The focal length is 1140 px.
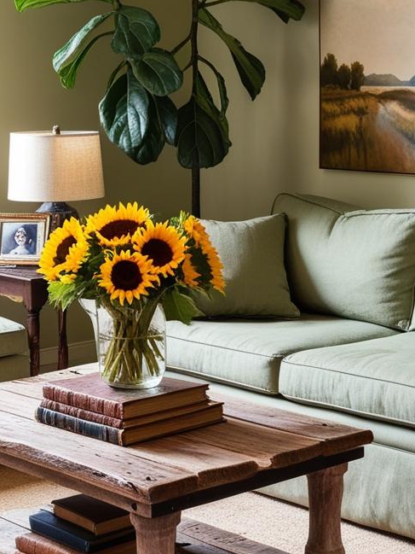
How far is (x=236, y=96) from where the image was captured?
537 cm

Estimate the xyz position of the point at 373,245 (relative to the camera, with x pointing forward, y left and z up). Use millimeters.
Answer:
(4239, -622, 118)

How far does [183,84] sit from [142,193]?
0.58 meters

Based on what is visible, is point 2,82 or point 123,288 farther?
point 2,82

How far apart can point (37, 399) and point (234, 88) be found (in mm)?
2611

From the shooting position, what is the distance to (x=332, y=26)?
4.82m

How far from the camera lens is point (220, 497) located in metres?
2.55

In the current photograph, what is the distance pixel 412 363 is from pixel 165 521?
1.27 meters

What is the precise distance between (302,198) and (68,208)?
95cm

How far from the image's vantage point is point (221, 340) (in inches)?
158

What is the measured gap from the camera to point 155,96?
4585 millimetres

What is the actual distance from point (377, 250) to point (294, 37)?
1302 mm

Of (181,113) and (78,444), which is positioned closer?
(78,444)

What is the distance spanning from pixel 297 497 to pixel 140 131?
159 cm

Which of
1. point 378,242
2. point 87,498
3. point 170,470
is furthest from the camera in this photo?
point 378,242

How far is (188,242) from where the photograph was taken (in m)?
2.84

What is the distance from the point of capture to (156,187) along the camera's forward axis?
5541mm

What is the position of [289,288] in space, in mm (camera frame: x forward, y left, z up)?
(4488, -322, -47)

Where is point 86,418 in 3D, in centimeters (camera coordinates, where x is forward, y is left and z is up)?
(281, 29, -34)

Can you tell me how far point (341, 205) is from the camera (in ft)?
15.1

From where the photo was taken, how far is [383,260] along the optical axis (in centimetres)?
420

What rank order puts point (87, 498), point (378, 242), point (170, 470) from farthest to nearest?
1. point (378, 242)
2. point (87, 498)
3. point (170, 470)

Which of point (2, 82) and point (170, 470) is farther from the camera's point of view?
point (2, 82)
